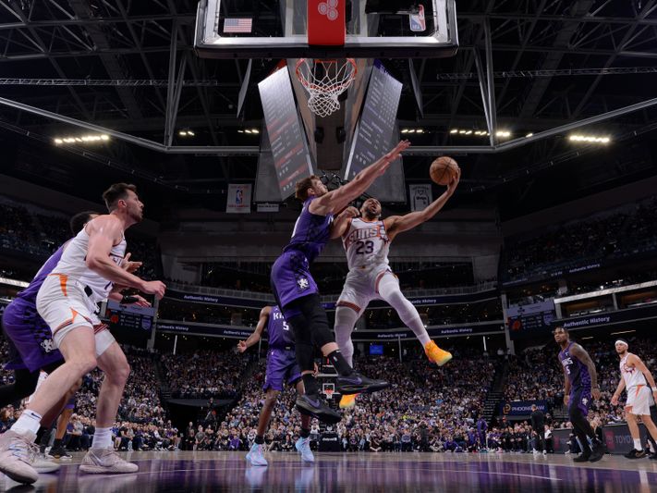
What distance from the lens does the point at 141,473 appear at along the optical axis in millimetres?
3813

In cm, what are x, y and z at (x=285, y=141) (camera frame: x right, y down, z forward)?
(-110, -272, 1277)

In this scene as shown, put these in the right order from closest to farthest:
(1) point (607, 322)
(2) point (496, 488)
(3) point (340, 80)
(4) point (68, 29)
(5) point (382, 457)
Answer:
(2) point (496, 488), (5) point (382, 457), (3) point (340, 80), (4) point (68, 29), (1) point (607, 322)

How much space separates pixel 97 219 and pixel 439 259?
33.1 meters

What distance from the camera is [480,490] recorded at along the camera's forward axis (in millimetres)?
2638

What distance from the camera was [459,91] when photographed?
22.9 metres

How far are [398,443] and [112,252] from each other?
1730cm

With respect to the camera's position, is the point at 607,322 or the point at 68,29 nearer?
the point at 68,29

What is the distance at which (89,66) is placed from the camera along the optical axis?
901 inches

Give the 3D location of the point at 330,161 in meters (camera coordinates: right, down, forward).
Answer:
(0.05, -2.30, 13.40)

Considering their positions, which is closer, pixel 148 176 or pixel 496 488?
pixel 496 488

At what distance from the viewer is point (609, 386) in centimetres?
2269

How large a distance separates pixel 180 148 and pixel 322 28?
28.1ft

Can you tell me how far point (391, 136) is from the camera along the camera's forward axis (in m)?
13.6

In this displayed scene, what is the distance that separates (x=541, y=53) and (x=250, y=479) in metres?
23.2

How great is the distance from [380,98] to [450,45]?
23.5 ft

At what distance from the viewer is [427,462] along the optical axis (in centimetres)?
654

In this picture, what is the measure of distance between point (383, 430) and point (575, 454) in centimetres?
849

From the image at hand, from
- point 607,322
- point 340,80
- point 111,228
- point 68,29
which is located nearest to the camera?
point 111,228

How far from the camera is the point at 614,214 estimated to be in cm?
3212

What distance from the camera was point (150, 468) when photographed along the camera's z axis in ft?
14.5

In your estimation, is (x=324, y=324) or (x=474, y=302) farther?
(x=474, y=302)

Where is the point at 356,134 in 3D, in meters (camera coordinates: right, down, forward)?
(0.70, -2.83, 12.54)
